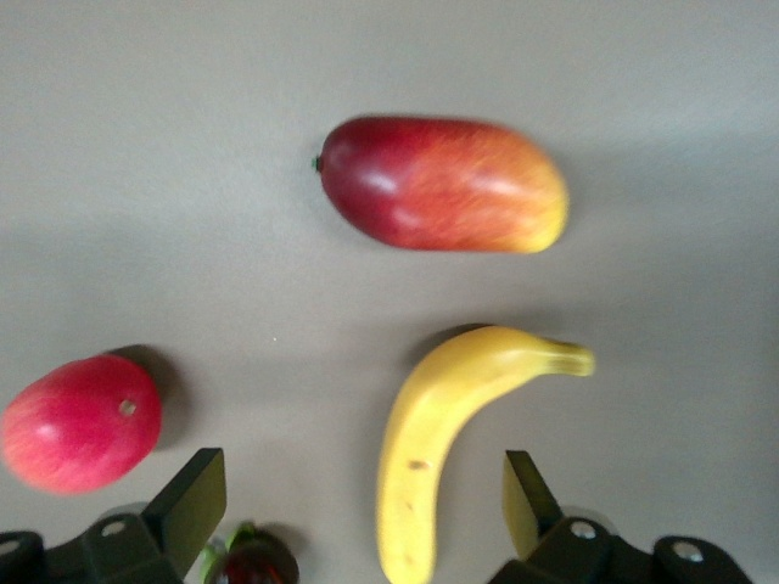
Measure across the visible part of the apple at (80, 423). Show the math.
Physical span ~ 7.1 cm
Endpoints: (53, 370), (110, 483)
Span in the image = sqrt((110 - 53)**2 + (483 - 370)**2) = 127 px
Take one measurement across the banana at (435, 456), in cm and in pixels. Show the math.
Physical span ~ 14.7 cm
Endpoints: (377, 531), (531, 335)
Span in the image = sqrt((531 - 377)**2 + (531 - 335)**2) = 249 px
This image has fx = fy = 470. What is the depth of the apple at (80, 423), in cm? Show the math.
Distance from the camera = focal length * physical span / span in the image = 470 * 7.1 / 127 = 26.3 cm
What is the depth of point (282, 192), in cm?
27.2
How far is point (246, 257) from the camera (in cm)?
28.3
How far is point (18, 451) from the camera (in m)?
0.243
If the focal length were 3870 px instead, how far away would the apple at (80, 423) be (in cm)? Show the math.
Distance from the camera = focal length * physical span / span in the image = 3870 * 7.1 / 127 = 216.4 cm
